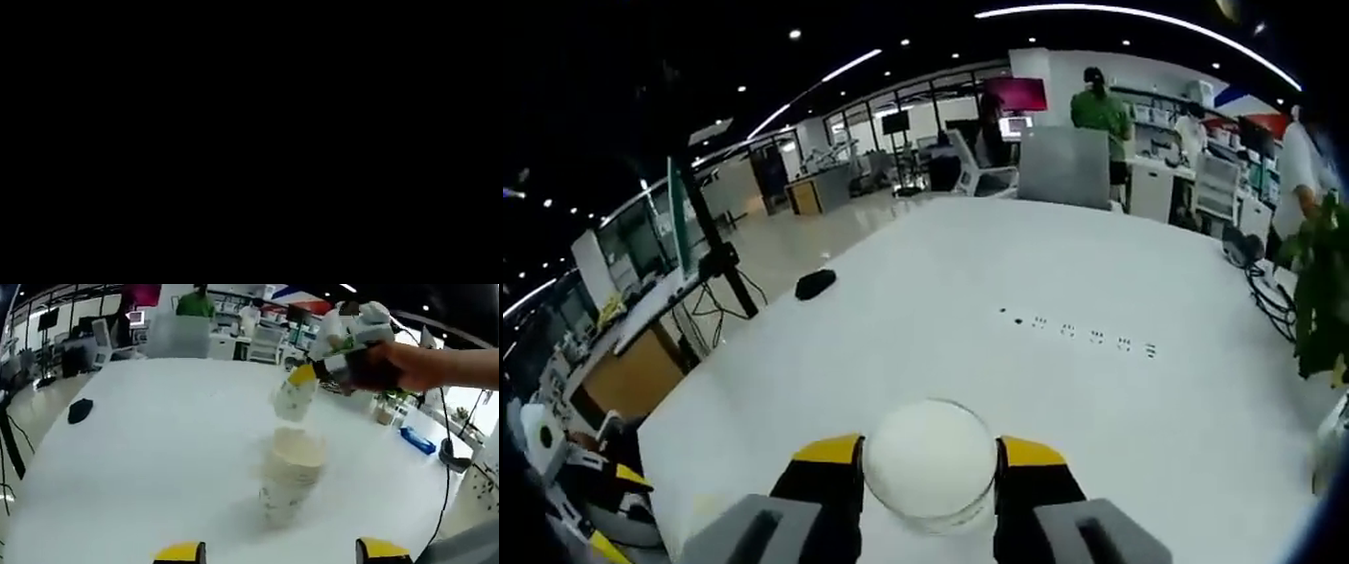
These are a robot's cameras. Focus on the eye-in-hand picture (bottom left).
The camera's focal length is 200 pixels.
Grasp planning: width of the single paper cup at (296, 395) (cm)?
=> Measured across, the single paper cup at (296, 395) comes to 5.8 centimeters.
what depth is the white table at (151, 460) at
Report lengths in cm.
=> The white table at (151, 460) lies at roughly 29.6 centimeters from the camera.
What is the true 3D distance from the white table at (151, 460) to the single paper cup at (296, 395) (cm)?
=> The white table at (151, 460) and the single paper cup at (296, 395) sit about 27.3 centimeters from each other.
